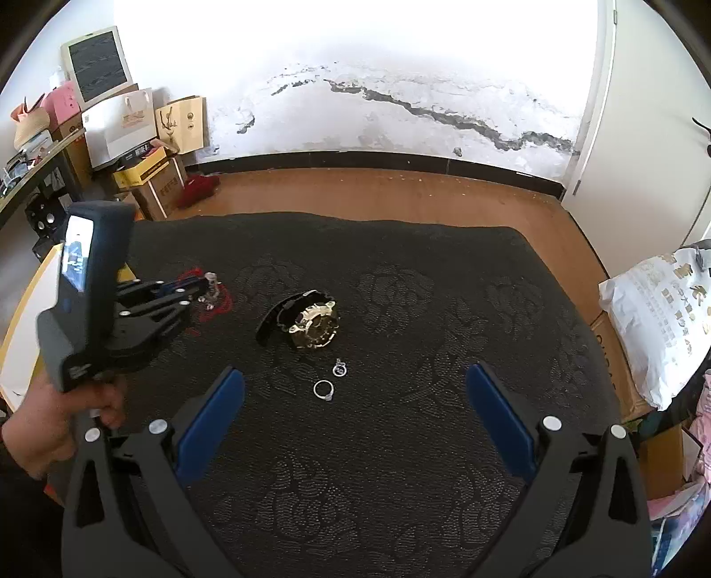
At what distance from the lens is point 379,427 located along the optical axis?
22.8 cm

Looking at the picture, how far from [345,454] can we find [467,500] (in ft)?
0.402

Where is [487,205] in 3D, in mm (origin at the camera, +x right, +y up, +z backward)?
(670, 444, -1244)

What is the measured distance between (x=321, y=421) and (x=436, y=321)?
16.5 centimetres

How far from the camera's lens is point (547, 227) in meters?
1.161

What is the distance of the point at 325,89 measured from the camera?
3.665 feet

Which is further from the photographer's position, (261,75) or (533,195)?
(533,195)

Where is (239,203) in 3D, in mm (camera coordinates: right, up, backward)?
(-617, 464, -1286)

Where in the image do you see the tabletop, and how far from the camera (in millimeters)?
(400, 276), 343 millimeters

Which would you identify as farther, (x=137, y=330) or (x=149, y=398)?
(x=149, y=398)

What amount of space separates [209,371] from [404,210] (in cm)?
111.8

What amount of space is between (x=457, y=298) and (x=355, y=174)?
1.293 m

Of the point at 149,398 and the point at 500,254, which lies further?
the point at 500,254

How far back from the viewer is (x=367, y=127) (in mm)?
1277

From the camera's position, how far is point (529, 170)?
1.289 meters

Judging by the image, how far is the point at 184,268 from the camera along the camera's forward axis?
0.360 m

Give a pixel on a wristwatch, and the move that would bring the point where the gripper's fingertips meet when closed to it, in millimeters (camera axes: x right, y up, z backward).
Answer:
(311, 325), offset (-44, 5, -124)

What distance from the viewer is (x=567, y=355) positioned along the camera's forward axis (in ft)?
0.852

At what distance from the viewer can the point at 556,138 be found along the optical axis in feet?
3.553
